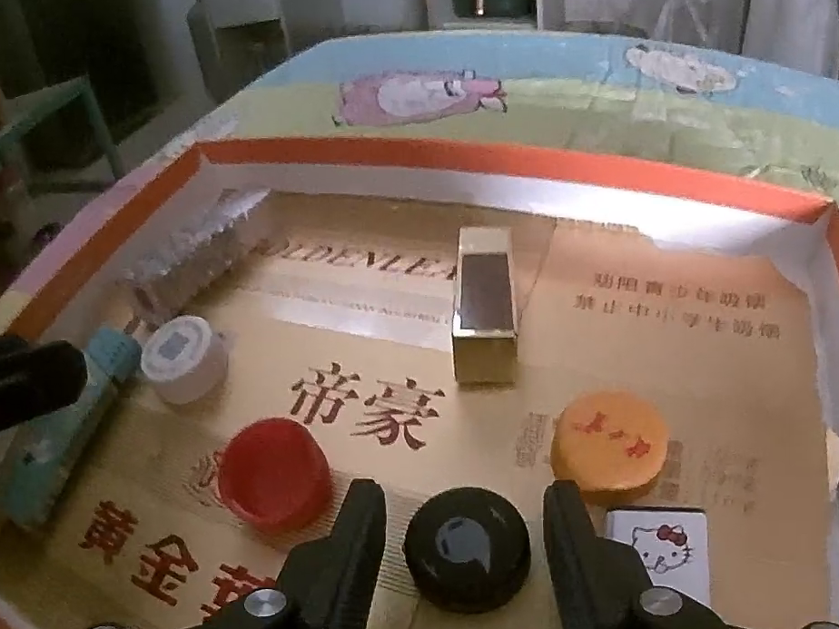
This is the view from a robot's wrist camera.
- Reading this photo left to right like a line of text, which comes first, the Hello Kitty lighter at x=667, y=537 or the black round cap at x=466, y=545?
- The black round cap.
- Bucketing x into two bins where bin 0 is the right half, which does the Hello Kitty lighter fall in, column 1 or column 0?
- Column 0.
